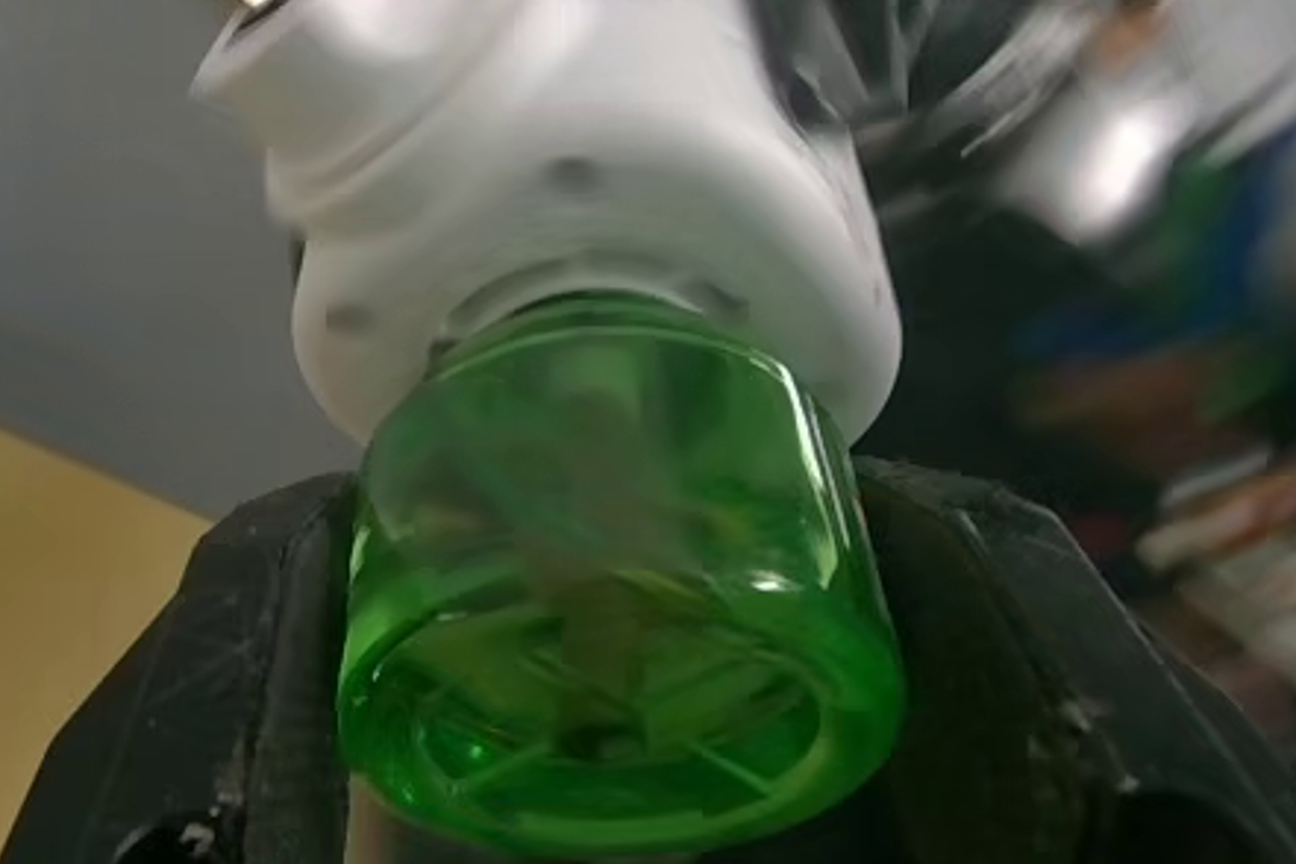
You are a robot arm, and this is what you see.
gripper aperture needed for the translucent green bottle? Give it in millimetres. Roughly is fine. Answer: 39 mm.
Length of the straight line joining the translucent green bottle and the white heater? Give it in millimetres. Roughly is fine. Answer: 39 mm.
